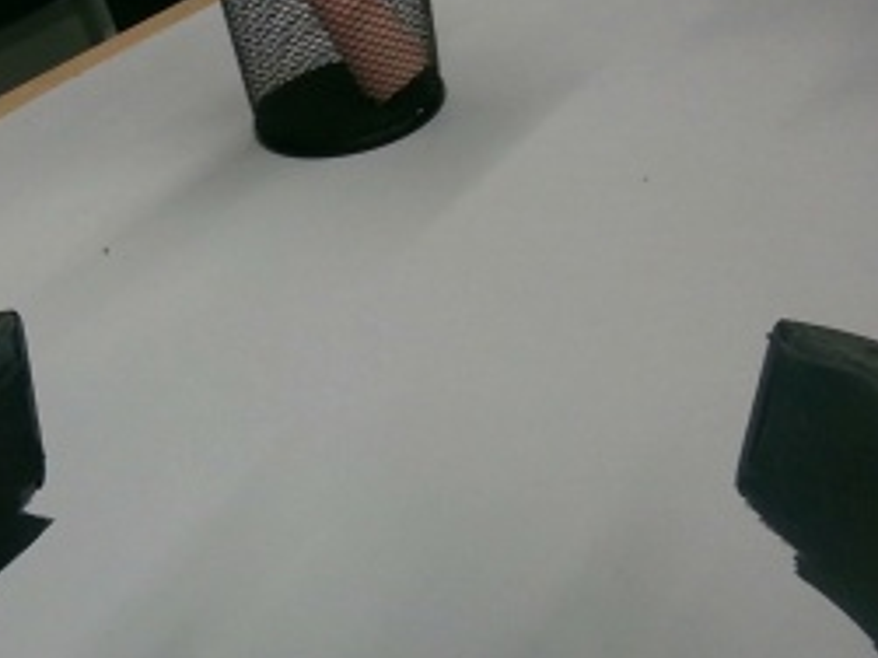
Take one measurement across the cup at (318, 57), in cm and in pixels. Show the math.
Physical size ≈ 7.8 cm
Endpoints: (236, 57), (435, 57)
Size in the image = 435 - 236 = 199 px
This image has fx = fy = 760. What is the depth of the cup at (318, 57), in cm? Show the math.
Distance = focal length · physical size / size in the image = 760 · 7.8 / 199 = 29.8 cm
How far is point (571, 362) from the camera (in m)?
0.19
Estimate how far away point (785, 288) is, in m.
0.20
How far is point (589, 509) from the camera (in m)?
0.16
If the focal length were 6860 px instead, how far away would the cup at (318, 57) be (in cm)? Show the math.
Distance = focal length · physical size / size in the image = 6860 · 7.8 / 199 = 268.9 cm
